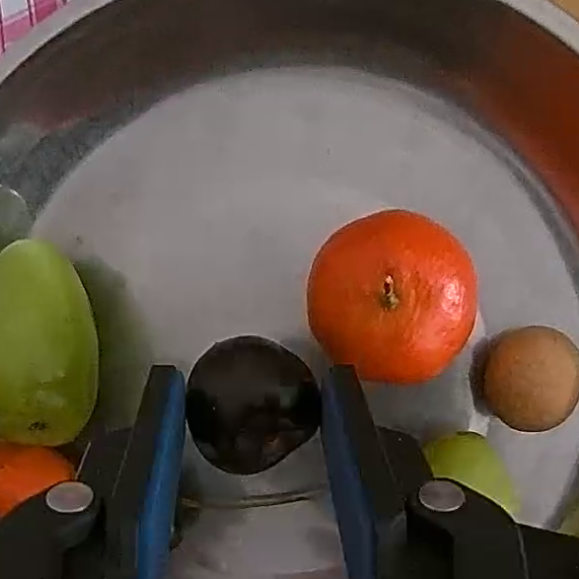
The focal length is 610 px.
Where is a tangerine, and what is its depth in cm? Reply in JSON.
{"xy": [394, 287], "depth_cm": 12.2}
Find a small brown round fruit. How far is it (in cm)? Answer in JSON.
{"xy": [531, 367], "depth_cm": 12.5}
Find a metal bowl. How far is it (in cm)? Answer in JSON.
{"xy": [235, 100], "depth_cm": 17.2}
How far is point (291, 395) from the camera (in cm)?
11.7
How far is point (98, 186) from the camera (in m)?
0.178
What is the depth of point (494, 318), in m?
0.146
